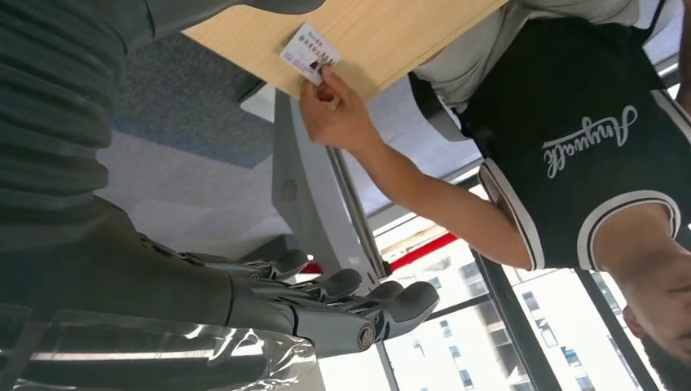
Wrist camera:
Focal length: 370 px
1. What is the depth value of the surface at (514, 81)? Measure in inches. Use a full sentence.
From the lens, the surface at (514, 81) is about 28.0in away.
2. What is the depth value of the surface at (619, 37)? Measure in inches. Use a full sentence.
From the lens, the surface at (619, 37) is about 26.4in away.
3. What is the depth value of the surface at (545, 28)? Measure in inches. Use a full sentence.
From the lens, the surface at (545, 28) is about 27.4in away.
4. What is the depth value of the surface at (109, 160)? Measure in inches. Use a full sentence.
From the lens, the surface at (109, 160) is about 63.4in away.
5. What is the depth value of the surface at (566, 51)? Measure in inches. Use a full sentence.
From the lens, the surface at (566, 51) is about 26.4in away.
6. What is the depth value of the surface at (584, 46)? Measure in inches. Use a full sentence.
From the lens, the surface at (584, 46) is about 26.1in away.
